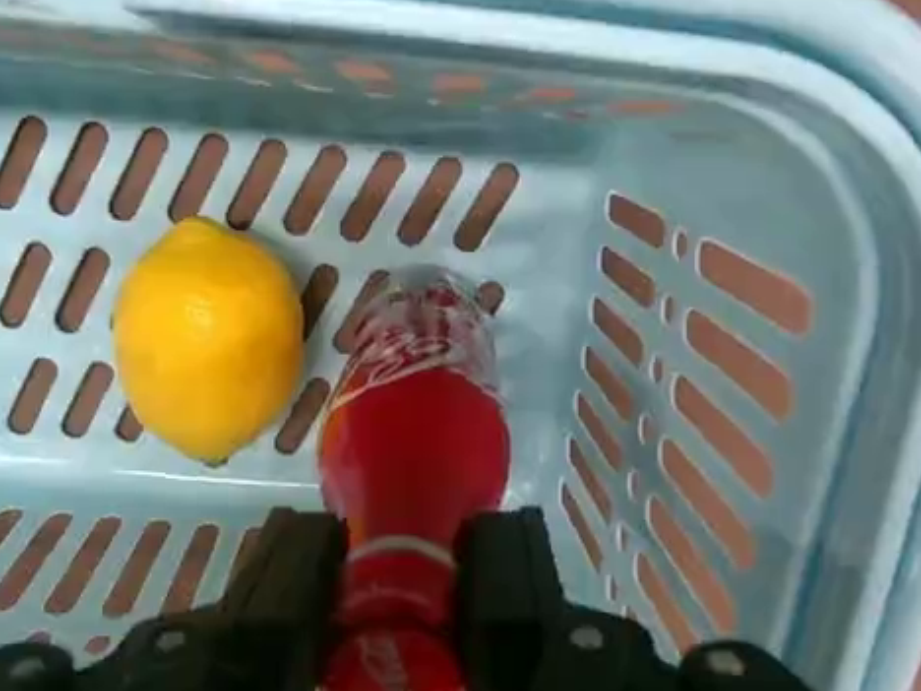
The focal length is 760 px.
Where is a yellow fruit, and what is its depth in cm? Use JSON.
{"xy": [205, 327], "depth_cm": 24.6}
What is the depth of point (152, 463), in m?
0.316
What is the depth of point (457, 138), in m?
0.283
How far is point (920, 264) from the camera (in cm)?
12.3
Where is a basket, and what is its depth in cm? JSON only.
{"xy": [721, 189], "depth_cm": 18.3}
